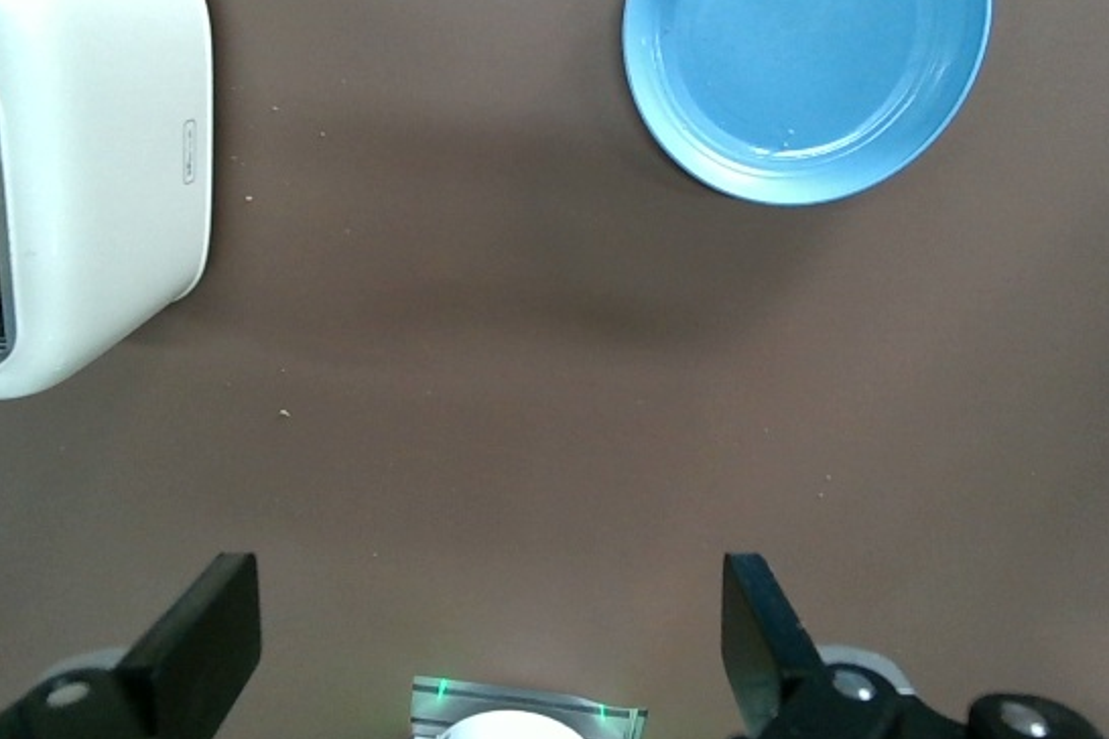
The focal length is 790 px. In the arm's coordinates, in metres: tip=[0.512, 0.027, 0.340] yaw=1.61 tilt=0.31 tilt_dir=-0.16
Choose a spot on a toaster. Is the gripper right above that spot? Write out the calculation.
Toaster: pixel (51, 29)
Spot straight below the gripper: (559, 158)
Offset right in the image ≈ -0.206 m
Offset up in the image ≈ 0.094 m
Image right, in the arm's axes = (cos(yaw), sin(yaw)) = (cos(1.61), sin(1.61)) = (-0.039, 0.999)
Image up, in the arm's axes = (-sin(yaw), cos(yaw)) = (-0.999, -0.039)
Move = offset right × image right + offset up × image up = -0.206 × (-0.039, 0.999) + 0.094 × (-0.999, -0.039) = (-0.086, -0.209) m
Goal = tip + move = (0.512, 0.027) + (-0.086, -0.209) = (0.426, -0.182) m
Length of the move = √((-0.086)² + (-0.209)²) = 0.226 m
Lined up (within 0.02 m)? 0.226 ≥ 0.02, so no
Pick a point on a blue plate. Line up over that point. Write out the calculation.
Blue plate: pixel (805, 29)
Spot straight below the gripper: (559, 158)
Offset right in the image ≈ 0.141 m
Offset up in the image ≈ 0.076 m
Image right, in the arm's axes = (cos(yaw), sin(yaw)) = (cos(1.61), sin(1.61)) = (-0.039, 0.999)
Image up, in the arm's axes = (-sin(yaw), cos(yaw)) = (-0.999, -0.039)
Move = offset right × image right + offset up × image up = 0.141 × (-0.039, 0.999) + 0.076 × (-0.999, -0.039) = (-0.081, 0.138) m
Goal = tip + move = (0.512, 0.027) + (-0.081, 0.138) = (0.431, 0.165) m
Length of the move = √((-0.081)² + 0.138²) = 0.160 m
Lined up already (within 0.02 m)? 0.160 ≥ 0.02, so no
